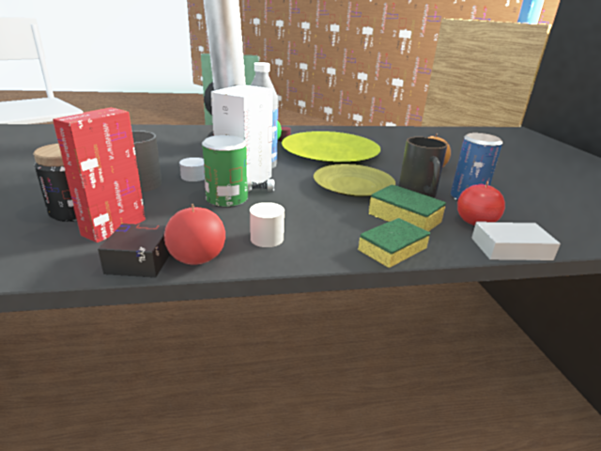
For the box near (x=100, y=170) versus the mug near (x=423, y=165), closer to the camera is the box.
Straight-line distance, the cap near (x=192, y=169) to the box near (x=100, y=170): 9.6 inches.
The can near (x=476, y=162) appears at a camera distance of 28.4 inches.
Measured in 3D, the distance from the spot at (x=593, y=144) to the can near (x=476, y=162) is 24.4 inches.
When the spot at (x=593, y=144) and the cap near (x=192, y=169) are compared by distance to the camera, the closer is the cap near (x=192, y=169).
Looking through the camera, the spot at (x=119, y=134) is about 22.1 inches away.
